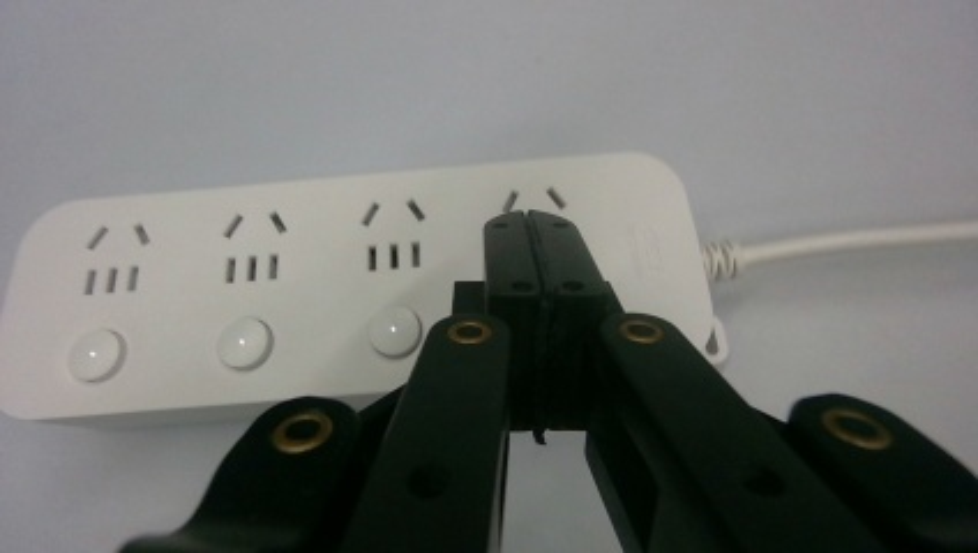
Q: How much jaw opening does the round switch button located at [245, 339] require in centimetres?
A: 1.5
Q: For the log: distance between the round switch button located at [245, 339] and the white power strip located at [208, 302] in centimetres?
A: 1.8
